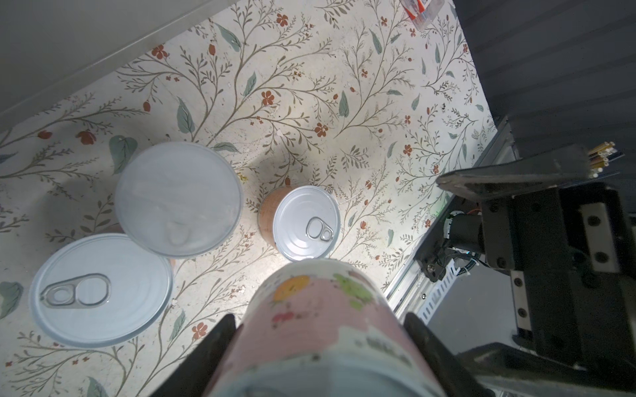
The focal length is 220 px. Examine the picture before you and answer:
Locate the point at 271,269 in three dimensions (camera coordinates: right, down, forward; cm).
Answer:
(-5.7, 8.0, 27.0)

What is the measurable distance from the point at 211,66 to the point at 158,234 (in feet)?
0.570

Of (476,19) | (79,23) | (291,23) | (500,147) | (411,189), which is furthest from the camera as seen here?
(500,147)

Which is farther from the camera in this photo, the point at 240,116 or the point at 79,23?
the point at 240,116

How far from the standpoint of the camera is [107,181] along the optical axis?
0.198 m

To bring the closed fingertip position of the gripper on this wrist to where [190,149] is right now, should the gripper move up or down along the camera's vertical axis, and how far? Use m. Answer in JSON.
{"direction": "up", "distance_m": 0.082}

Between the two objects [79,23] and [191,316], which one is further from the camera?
[191,316]

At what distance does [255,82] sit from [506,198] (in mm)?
261

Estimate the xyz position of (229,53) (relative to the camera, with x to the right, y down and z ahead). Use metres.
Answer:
(-0.096, -0.146, 0.240)

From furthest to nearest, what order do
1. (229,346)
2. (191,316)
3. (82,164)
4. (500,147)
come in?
(500,147) > (191,316) > (82,164) > (229,346)

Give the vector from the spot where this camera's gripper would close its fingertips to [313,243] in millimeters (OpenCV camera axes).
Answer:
(-4, -8, 135)

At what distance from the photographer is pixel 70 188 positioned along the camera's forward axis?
0.187m

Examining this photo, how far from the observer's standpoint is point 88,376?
19.7cm

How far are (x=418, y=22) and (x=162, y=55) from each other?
377 mm

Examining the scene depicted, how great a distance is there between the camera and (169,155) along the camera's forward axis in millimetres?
145

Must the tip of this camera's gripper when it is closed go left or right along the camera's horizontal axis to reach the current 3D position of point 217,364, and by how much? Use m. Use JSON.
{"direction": "left", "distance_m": 0.032}

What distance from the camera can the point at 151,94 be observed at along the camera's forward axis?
8.27 inches

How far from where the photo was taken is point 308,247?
0.742 ft

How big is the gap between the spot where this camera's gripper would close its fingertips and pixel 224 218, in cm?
10.5

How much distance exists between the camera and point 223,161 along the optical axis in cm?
16.4

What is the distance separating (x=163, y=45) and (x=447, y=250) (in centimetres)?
49.4

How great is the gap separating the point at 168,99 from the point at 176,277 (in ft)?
0.540

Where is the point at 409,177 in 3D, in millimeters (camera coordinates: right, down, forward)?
(153, -33, 374)

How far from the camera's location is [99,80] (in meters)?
0.193

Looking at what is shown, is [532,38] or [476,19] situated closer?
[532,38]

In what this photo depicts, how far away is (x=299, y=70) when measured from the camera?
27.7 cm

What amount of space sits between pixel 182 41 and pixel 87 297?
0.721 feet
